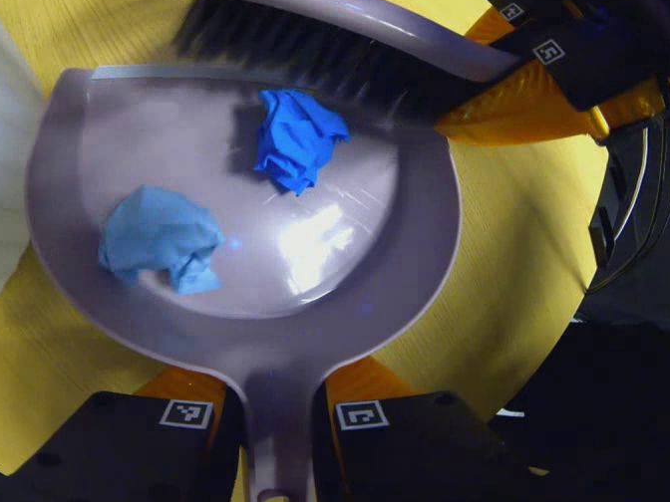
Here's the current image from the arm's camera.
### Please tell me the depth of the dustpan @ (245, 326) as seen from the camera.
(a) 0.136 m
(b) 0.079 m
(a) 0.136 m

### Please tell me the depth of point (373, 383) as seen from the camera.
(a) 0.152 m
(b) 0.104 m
(b) 0.104 m

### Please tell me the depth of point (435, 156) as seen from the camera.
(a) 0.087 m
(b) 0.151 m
(b) 0.151 m

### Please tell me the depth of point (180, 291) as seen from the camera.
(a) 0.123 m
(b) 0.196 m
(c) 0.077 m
(a) 0.123 m

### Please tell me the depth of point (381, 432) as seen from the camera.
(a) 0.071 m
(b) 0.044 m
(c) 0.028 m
(a) 0.071 m

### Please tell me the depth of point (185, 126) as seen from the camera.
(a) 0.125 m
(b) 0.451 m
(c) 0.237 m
(a) 0.125 m

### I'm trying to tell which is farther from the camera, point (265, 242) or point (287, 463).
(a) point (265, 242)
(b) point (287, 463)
(a) point (265, 242)

